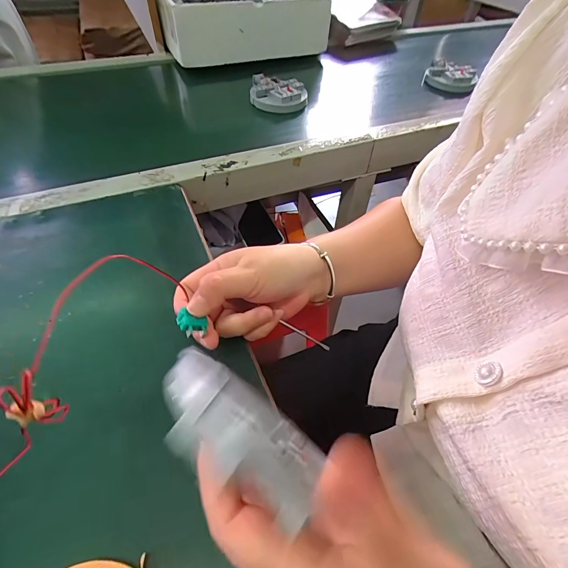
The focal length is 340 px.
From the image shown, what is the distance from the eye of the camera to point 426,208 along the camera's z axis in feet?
1.147

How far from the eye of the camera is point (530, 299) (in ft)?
0.692

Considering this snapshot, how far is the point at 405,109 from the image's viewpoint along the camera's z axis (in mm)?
1011

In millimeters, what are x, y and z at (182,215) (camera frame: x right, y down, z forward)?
(-123, -84, 415)

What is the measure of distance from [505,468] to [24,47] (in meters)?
1.157

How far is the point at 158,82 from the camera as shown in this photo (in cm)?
75.2

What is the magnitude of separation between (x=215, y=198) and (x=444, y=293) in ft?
1.147

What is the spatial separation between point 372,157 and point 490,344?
0.421 m

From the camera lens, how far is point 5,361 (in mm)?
281

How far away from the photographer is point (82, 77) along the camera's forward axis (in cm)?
70.9

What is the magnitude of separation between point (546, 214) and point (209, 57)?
686 mm

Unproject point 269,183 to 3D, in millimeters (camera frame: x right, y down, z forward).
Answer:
(-22, -151, 511)

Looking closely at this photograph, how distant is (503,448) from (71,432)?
287 millimetres

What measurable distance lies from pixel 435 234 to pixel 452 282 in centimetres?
4.1

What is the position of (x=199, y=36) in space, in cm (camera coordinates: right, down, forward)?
(-14.6, -43.1, 59.3)

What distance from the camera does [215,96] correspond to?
723 mm

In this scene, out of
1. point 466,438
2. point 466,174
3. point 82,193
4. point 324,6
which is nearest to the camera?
point 466,438

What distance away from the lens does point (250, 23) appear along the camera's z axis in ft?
2.204

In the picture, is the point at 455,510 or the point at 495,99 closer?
the point at 495,99

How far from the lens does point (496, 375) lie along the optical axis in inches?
8.28

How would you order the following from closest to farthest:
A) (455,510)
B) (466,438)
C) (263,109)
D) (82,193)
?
1. (466,438)
2. (455,510)
3. (82,193)
4. (263,109)

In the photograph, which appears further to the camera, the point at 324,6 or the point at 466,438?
the point at 324,6

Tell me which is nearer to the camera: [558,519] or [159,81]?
[558,519]
